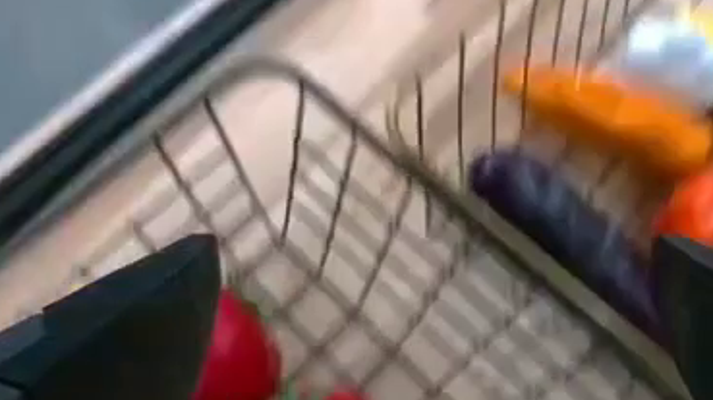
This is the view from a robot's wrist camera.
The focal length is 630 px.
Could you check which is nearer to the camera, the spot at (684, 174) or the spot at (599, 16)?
spot at (684, 174)
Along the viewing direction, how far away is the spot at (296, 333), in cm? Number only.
32.5
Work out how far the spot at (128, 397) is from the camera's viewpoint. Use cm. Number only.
7.9
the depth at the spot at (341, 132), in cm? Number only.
36.9
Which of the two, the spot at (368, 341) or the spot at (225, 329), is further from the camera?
spot at (368, 341)
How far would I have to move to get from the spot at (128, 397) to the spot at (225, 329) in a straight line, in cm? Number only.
18.7
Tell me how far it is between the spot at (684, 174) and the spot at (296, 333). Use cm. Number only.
22.2
